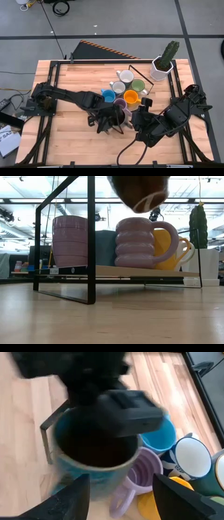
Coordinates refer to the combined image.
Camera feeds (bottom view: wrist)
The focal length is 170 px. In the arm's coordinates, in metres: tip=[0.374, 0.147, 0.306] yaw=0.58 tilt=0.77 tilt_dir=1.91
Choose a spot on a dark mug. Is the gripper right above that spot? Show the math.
Dark mug: at (92, 451)
Going straight down, the gripper lands at: (79, 508)
Gap right in the image ≈ -0.004 m
Gap up in the image ≈ 0.063 m
Image right, in the arm's axes = (cos(yaw), sin(yaw)) = (cos(0.58), sin(0.58)) = (0.836, 0.548)
Image up, in the arm's axes = (-sin(yaw), cos(yaw)) = (-0.548, 0.836)
Move = gap right * image right + gap up * image up = -0.004 * (0.836, 0.548) + 0.063 * (-0.548, 0.836) = (-0.038, 0.050) m
Target = tip + move = (0.374, 0.147) + (-0.038, 0.050) = (0.336, 0.197) m
Distance to move = sqrt((-0.038)^2 + 0.050^2) = 0.063 m
Lined up (within 0.02 m)? 0.063 >= 0.02, so no
